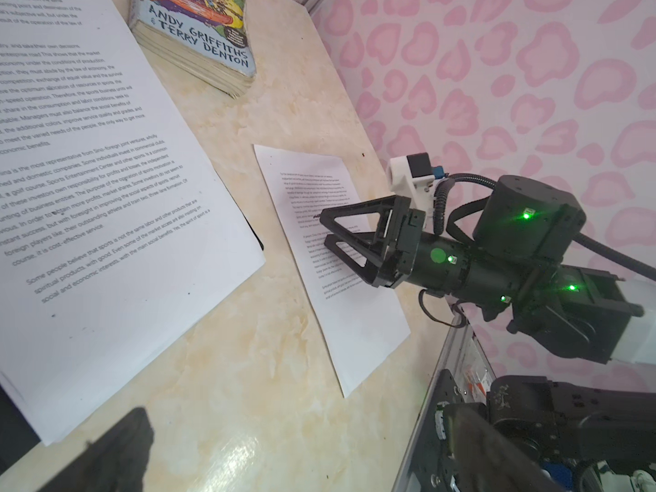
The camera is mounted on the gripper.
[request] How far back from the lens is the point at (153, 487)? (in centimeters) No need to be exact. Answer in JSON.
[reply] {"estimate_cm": 18}
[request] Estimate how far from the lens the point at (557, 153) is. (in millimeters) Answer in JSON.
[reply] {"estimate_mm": 597}
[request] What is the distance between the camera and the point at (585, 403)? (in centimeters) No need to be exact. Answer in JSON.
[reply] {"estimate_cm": 37}
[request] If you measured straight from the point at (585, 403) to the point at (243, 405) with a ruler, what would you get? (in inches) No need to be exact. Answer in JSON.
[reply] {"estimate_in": 15}
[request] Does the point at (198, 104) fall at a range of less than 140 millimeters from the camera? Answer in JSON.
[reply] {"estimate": false}
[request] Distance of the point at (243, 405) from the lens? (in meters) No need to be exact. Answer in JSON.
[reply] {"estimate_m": 0.25}
